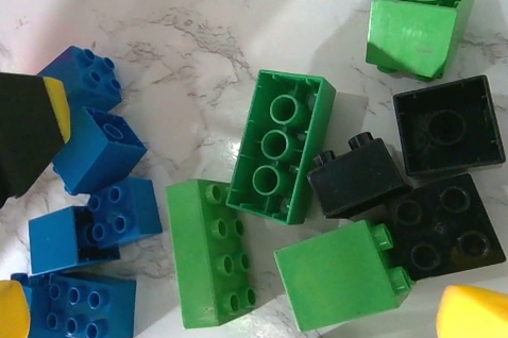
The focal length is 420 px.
Operator: Along the approach direction, how far is the black bricks at (442, 226) past the fingertips, in millimetres? Roughly is fine. Digits only.
Robot: 52
Operator: What's the depth to the green bricks at (282, 145), in millimetres? Roughly is fine. Digits only.
Robot: 188
Operator: Estimate the left/right move needed to align the gripper with the green bricks at (282, 145). [millimetres] Roughly is fine. Digits only. Count right as positive.
Robot: 22
Operator: Does the ray from the fingers go within 51 millimeters of the black bricks at (442, 226)? Return a boolean.
Robot: false
